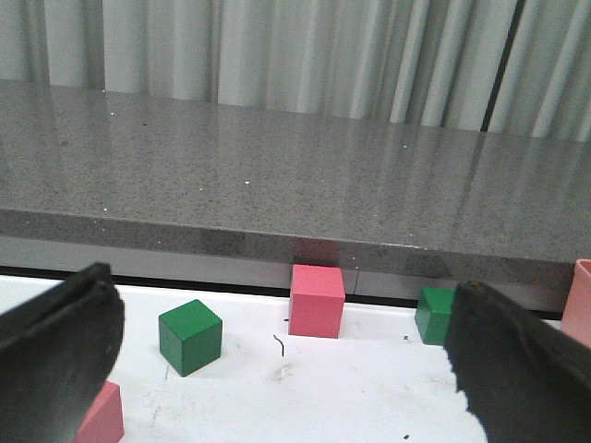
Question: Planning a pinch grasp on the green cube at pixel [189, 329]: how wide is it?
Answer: about 2.9 inches

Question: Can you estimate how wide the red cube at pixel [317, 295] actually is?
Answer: about 2.4 inches

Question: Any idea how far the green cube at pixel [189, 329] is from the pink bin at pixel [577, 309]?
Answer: about 17.8 inches

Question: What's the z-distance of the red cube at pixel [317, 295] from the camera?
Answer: about 20.0 inches

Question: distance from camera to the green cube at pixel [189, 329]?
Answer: about 17.9 inches

